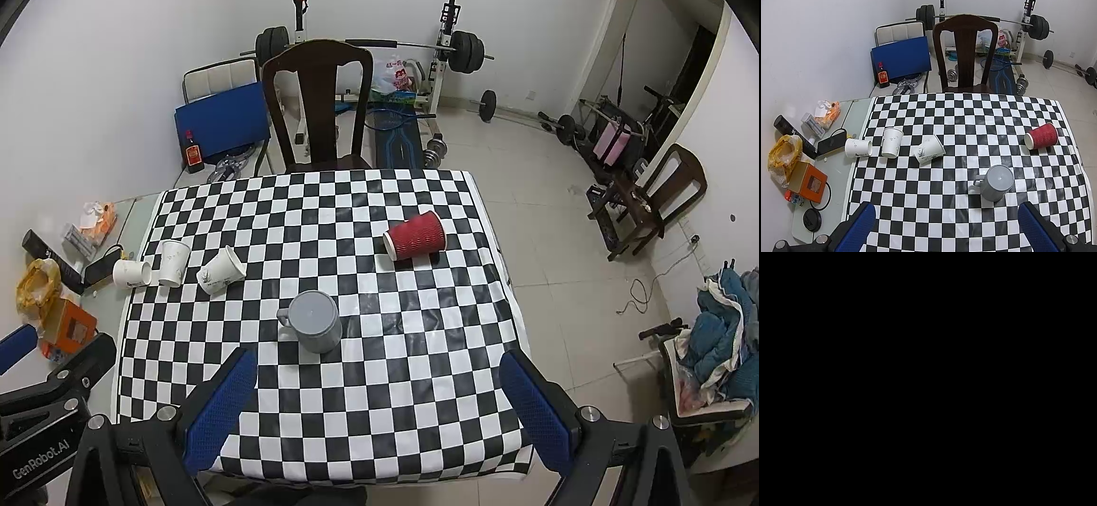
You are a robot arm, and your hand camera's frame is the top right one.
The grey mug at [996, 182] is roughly 3.0 inches across.
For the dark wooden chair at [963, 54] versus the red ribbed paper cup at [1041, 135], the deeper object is the dark wooden chair.
